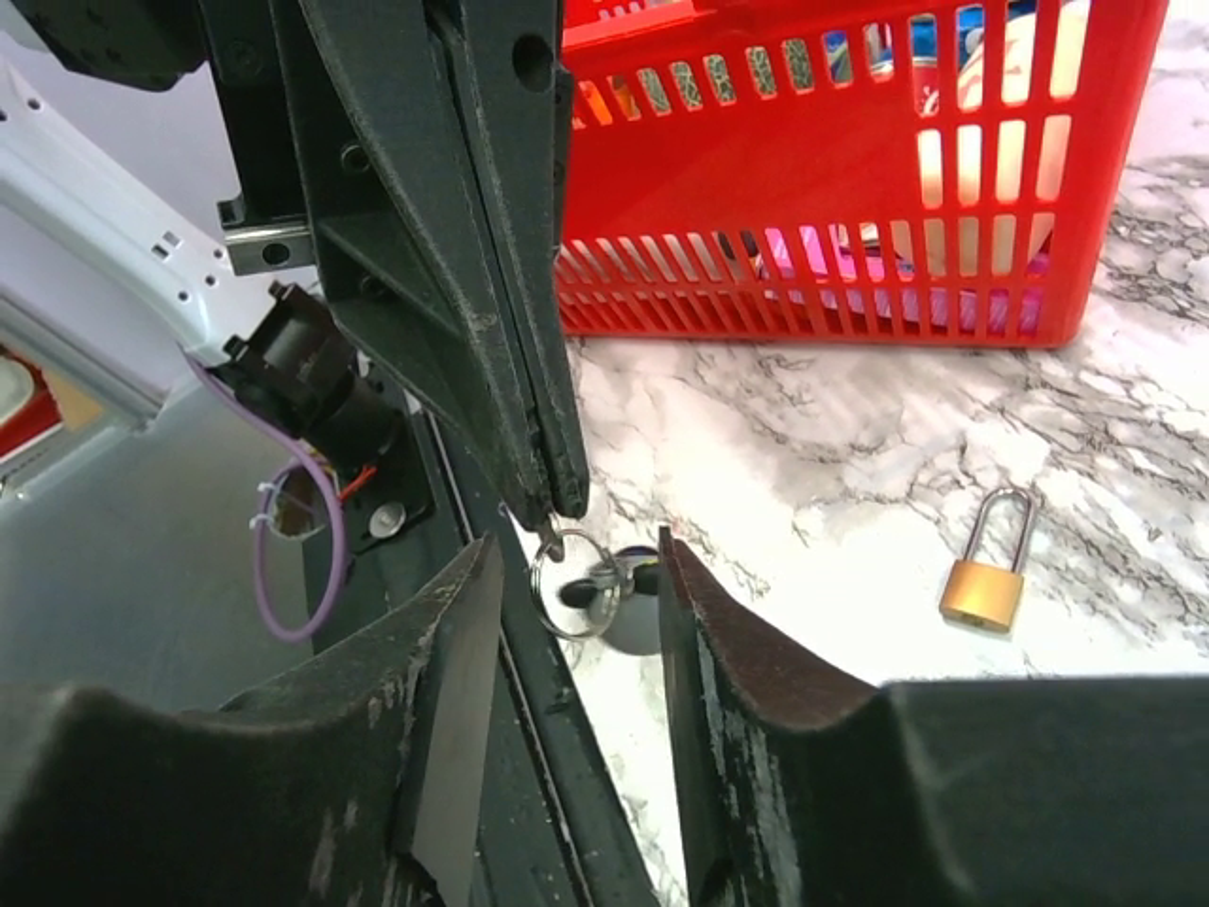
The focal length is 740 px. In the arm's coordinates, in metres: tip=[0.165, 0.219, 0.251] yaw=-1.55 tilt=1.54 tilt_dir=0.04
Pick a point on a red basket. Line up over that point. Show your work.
Red basket: at (758, 208)
Where the gripper would land: (579, 555)
Gap right in the image ≈ 0.042 m
Gap up in the image ≈ 0.244 m
Image right, in the arm's axes = (cos(yaw), sin(yaw)) = (cos(-1.55), sin(-1.55)) = (0.021, -1.000)
Image up, in the arm's axes = (-sin(yaw), cos(yaw)) = (1.000, 0.021)
Move = gap right * image right + gap up * image up = 0.042 * (0.021, -1.000) + 0.244 * (1.000, 0.021) = (0.245, -0.037) m
Goal = tip + move = (0.165, 0.219) + (0.245, -0.037) = (0.410, 0.182) m
Length of the move = sqrt(0.245^2 + (-0.037)^2) = 0.248 m
Lined up to begin with (within 0.02 m)? 0.248 >= 0.02, so no
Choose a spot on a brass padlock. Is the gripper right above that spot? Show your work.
Brass padlock: at (979, 596)
Where the gripper would land: (579, 555)
Gap right in the image ≈ 0.093 m
Gap up in the image ≈ 0.077 m, after correcting for the viewing angle (in raw pixels, the point is below the landing spot)
Image right, in the arm's axes = (cos(yaw), sin(yaw)) = (cos(-1.55), sin(-1.55)) = (0.021, -1.000)
Image up, in the arm's axes = (-sin(yaw), cos(yaw)) = (1.000, 0.021)
Move = gap right * image right + gap up * image up = 0.093 * (0.021, -1.000) + 0.077 * (1.000, 0.021) = (0.079, -0.091) m
Goal = tip + move = (0.165, 0.219) + (0.079, -0.091) = (0.244, 0.128) m
Length of the move = sqrt(0.079^2 + (-0.091)^2) = 0.121 m
Lined up (within 0.02 m)? 0.121 >= 0.02, so no
